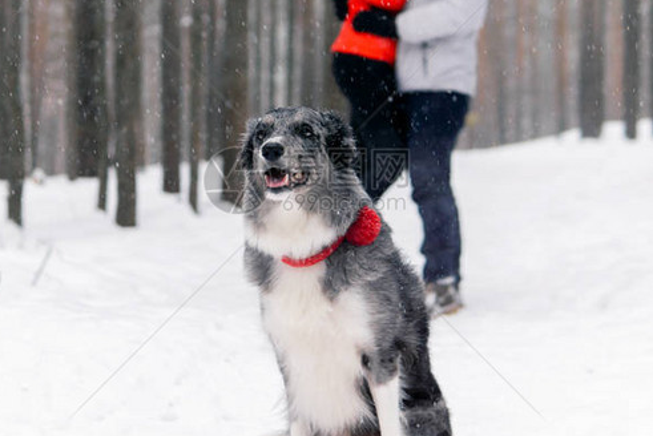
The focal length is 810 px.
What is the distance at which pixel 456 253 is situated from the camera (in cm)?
638

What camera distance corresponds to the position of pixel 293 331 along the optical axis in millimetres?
3384

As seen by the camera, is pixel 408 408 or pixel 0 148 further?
pixel 0 148

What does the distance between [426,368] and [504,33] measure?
35.9 meters

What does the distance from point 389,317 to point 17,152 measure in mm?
7462

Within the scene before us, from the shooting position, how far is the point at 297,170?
3.49 m

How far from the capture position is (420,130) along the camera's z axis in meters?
6.14

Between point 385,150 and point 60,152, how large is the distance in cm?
2735

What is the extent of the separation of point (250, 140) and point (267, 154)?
0.33 metres

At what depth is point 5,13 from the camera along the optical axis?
9.76m

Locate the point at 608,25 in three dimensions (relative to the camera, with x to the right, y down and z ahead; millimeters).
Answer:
(13498, -9218, 38556)

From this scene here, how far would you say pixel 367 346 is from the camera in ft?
11.0

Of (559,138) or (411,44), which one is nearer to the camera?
(411,44)

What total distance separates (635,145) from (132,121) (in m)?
11.1

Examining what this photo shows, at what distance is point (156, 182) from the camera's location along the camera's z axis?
14952mm

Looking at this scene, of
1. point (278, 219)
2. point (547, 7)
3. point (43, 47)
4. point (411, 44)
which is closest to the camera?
point (278, 219)

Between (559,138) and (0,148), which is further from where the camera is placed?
(559,138)

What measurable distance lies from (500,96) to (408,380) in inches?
1178

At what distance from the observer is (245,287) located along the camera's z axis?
25.1 feet

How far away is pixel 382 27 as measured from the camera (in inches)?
237

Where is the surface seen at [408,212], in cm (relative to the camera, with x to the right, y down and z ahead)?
(114, -9, 1123)

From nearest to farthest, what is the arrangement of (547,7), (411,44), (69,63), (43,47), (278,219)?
(278,219) < (411,44) < (69,63) < (43,47) < (547,7)

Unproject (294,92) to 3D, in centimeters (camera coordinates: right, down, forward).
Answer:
(-101, -397, 2522)
